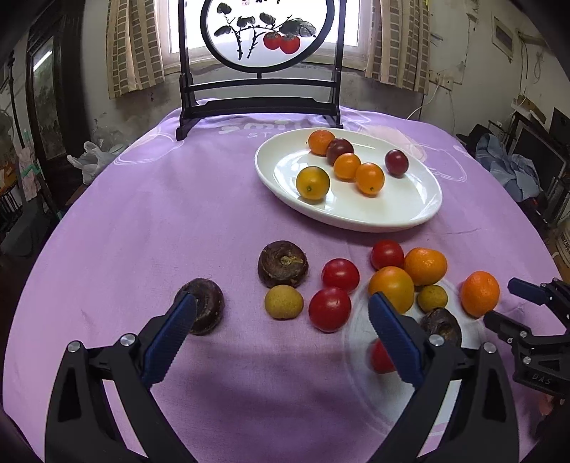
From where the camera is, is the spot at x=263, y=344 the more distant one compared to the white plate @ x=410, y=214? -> No.
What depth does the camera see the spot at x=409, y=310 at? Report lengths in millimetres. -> Maybe 160mm.
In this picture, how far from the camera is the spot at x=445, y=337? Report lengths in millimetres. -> It's about 120mm away.
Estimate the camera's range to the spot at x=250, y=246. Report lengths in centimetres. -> Its depth is about 20cm.
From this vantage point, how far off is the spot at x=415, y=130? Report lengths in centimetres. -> It's 47cm away.
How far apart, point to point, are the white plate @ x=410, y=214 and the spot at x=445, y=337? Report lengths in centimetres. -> That's roughly 16cm.
